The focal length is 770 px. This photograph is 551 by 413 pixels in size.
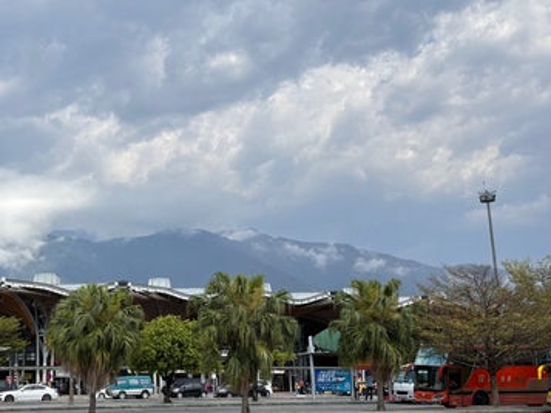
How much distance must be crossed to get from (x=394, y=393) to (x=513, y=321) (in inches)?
794

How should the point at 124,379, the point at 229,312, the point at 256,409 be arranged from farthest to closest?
the point at 124,379, the point at 256,409, the point at 229,312

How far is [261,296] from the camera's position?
27.5 metres

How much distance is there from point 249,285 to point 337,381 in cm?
4293

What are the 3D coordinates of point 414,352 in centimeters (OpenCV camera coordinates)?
(623, 662, 3618)

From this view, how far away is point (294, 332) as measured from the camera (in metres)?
28.5

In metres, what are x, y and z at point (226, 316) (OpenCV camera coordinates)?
(-1.71, 3.80, 26.65)

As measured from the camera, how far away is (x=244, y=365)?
26.7 meters

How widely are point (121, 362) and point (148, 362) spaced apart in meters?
32.6

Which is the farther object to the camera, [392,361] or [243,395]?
[392,361]

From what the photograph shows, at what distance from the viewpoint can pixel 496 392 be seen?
126 ft

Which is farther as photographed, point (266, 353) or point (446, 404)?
point (446, 404)

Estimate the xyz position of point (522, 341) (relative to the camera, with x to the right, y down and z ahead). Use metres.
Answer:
(10.92, 6.03, 36.19)

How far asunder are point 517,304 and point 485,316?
202cm

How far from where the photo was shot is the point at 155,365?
2341 inches

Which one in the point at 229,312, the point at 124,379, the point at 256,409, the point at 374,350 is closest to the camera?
the point at 229,312

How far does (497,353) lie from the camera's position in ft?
120

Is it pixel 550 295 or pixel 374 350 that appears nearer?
pixel 374 350

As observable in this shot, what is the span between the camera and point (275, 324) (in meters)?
27.2

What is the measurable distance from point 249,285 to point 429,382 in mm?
21518

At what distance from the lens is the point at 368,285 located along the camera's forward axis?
35.5 metres

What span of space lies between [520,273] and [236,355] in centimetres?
2435

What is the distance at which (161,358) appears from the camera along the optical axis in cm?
5934
